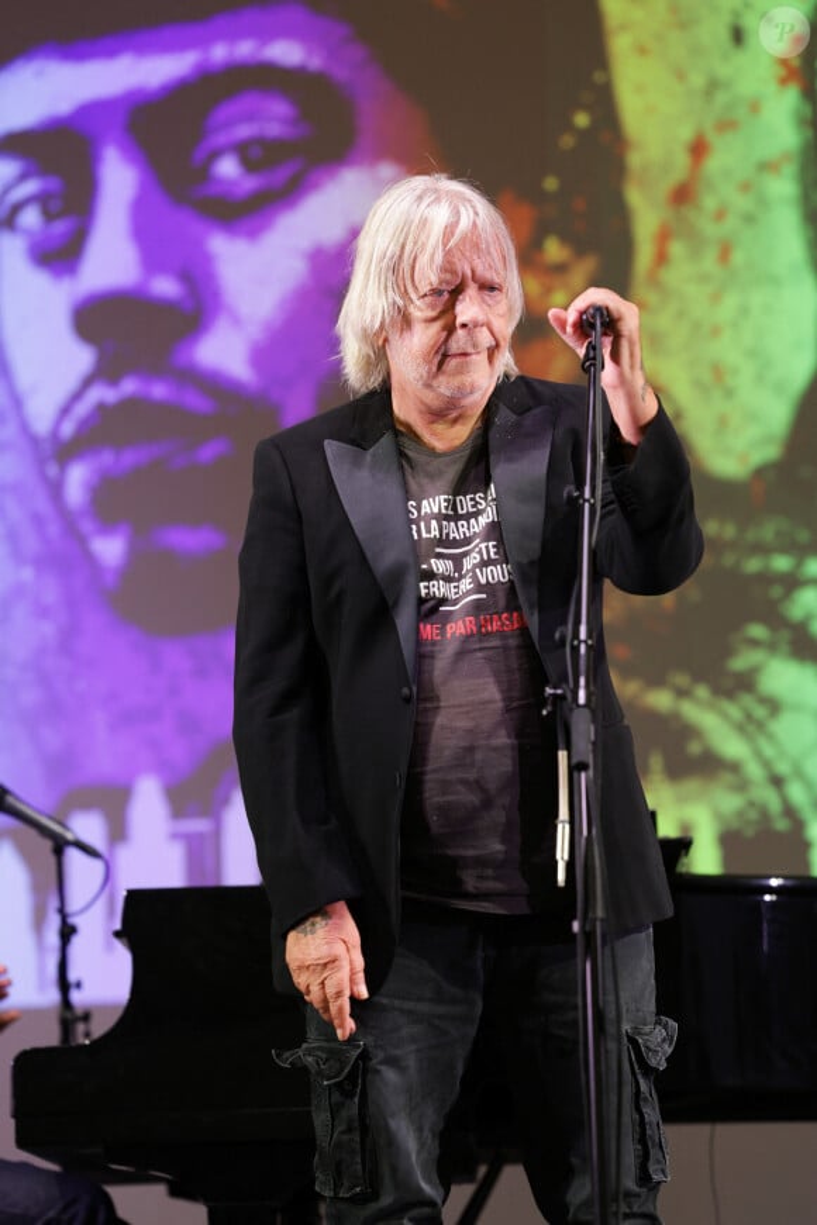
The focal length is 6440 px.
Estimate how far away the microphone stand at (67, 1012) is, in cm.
811.1
